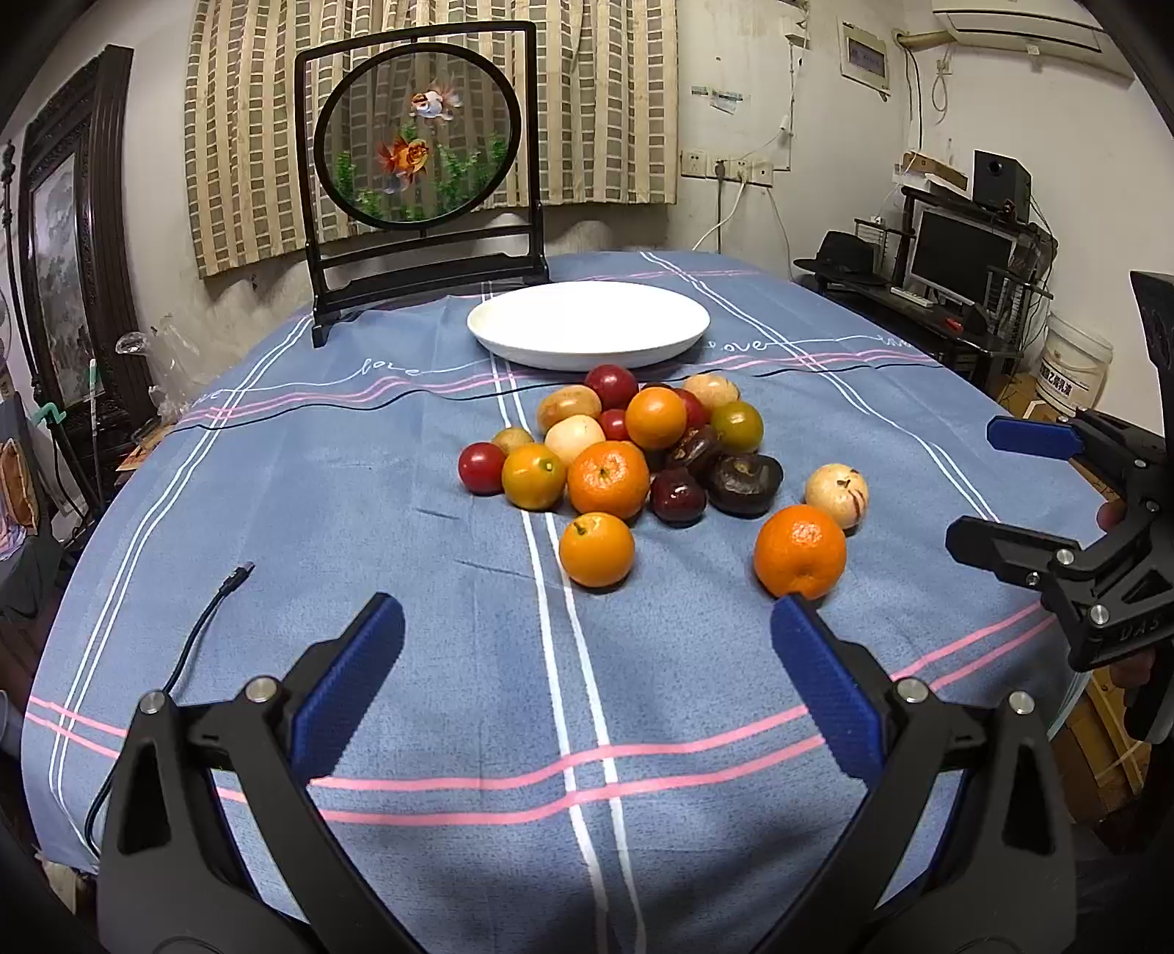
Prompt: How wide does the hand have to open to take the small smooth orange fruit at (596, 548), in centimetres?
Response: 3.4 cm

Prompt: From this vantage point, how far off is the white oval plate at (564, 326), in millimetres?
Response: 497 mm

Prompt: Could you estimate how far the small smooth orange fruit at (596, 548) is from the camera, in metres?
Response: 0.196 m

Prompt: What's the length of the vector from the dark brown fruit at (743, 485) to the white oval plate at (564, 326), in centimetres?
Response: 32.5 cm

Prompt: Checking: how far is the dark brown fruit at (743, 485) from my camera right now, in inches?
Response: 9.6 in

